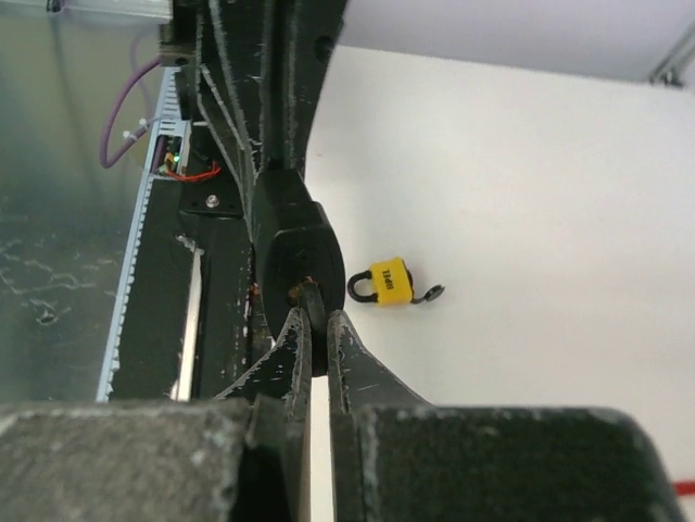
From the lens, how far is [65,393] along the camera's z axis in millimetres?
392

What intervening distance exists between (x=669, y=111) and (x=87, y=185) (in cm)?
86.8

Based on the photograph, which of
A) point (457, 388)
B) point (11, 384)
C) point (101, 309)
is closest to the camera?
point (11, 384)

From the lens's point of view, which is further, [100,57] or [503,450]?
[100,57]

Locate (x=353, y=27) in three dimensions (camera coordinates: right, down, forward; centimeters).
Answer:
(0.9, -38.1, 76.3)

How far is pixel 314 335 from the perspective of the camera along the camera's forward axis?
0.130m

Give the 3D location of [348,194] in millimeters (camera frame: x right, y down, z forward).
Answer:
(0, -81, 569)

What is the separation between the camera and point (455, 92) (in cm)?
70.2

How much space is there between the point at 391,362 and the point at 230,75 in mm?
357

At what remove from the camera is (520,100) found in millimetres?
722

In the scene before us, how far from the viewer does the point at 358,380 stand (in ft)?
0.289

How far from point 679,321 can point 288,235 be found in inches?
23.14

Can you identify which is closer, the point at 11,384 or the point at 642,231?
the point at 11,384

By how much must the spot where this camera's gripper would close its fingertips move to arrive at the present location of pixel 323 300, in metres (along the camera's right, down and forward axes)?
(0.000, -0.005, 0.007)

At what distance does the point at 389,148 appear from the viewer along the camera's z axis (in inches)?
24.41

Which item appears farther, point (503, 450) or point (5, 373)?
point (5, 373)

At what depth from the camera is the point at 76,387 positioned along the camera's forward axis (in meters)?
0.397

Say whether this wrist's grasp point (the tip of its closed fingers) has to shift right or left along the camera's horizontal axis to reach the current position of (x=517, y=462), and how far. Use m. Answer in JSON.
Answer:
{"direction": "right", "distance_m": 0.020}

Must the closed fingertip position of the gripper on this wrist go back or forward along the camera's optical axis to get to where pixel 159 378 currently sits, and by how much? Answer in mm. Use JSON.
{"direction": "forward", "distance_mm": 265}

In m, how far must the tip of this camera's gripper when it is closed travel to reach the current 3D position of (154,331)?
0.338

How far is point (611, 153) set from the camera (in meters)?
0.697

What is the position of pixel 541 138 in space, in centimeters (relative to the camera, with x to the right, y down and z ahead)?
(27.8, -17.6, 68.6)

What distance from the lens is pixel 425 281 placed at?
20.71 inches

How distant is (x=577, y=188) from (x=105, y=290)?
23.47 inches

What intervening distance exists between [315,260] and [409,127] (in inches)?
21.09

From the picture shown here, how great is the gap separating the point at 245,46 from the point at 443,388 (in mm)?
388

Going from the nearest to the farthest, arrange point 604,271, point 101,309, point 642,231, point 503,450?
point 503,450 < point 101,309 < point 604,271 < point 642,231
